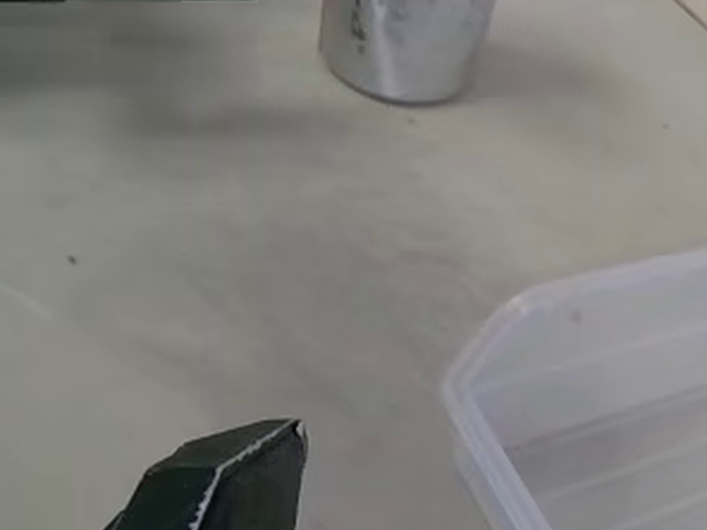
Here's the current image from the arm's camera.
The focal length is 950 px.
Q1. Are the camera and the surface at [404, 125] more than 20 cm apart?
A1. Yes.

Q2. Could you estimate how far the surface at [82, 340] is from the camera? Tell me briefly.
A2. Approximately 21.6 cm.

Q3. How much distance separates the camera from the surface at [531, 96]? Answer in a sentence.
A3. It's roughly 32.0 cm from the lens.

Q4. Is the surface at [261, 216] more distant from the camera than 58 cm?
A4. No.

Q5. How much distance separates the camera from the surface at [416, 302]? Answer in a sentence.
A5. The camera is 24.1 cm from the surface at [416, 302].

